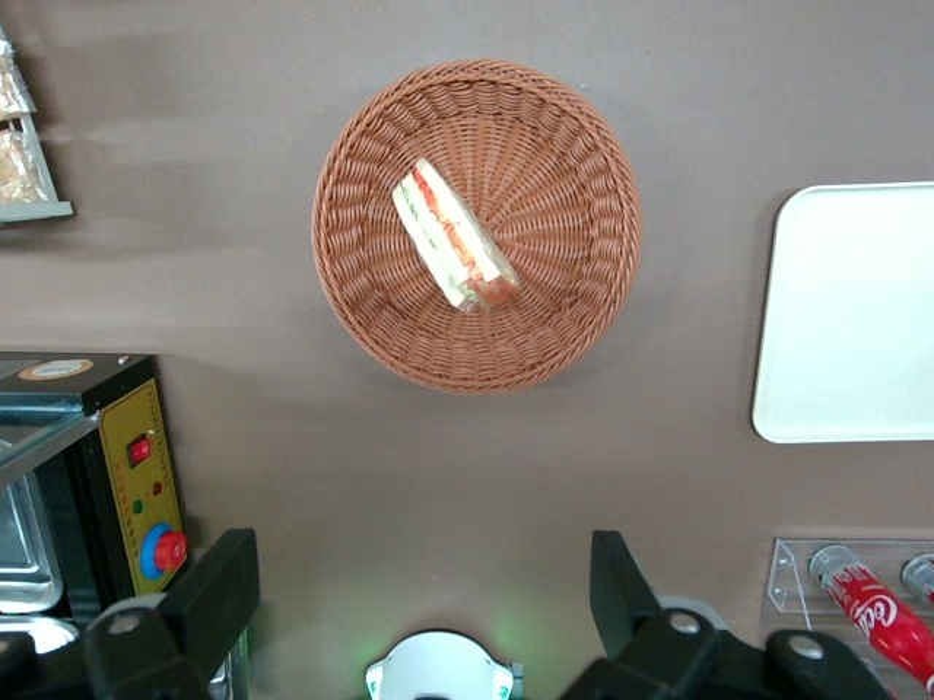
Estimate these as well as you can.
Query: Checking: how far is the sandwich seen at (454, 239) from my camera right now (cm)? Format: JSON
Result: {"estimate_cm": 46.1}
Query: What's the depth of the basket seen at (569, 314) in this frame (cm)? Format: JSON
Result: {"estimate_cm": 55.7}
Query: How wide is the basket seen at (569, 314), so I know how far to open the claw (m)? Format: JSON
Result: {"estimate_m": 0.293}
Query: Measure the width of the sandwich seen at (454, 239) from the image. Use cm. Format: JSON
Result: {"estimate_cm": 5.5}
